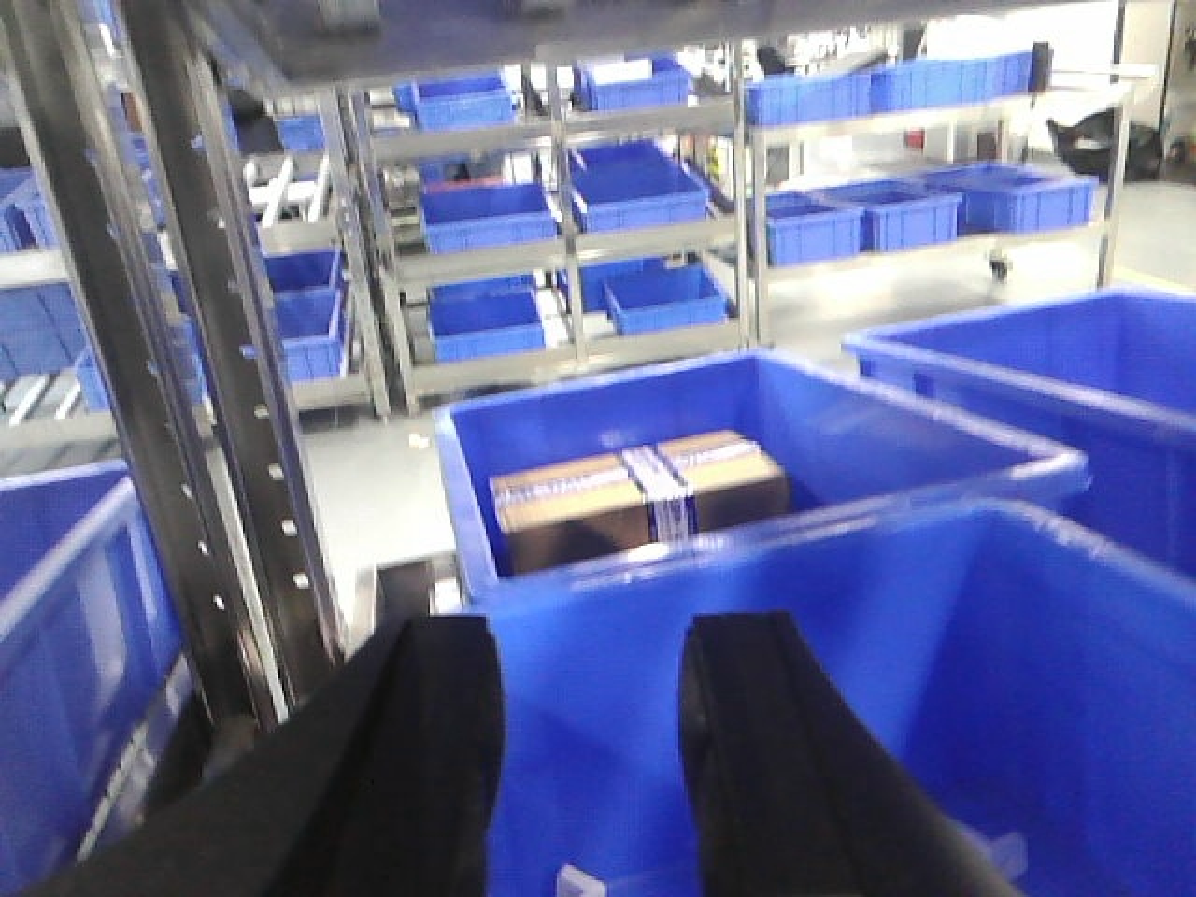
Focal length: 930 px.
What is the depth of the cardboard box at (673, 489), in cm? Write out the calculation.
Physical span ≈ 24.0 cm
Edges: (500, 526), (780, 467)
Span in pixels = sqrt((780 - 500)^2 + (526 - 467)^2) = 286 px
Distance from the camera = focal length * physical span / span in pixels = 930 * 24.0 / 286 = 78.0 cm
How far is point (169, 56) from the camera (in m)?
0.593
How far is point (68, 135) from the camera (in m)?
0.581
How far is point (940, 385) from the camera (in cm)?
78.0
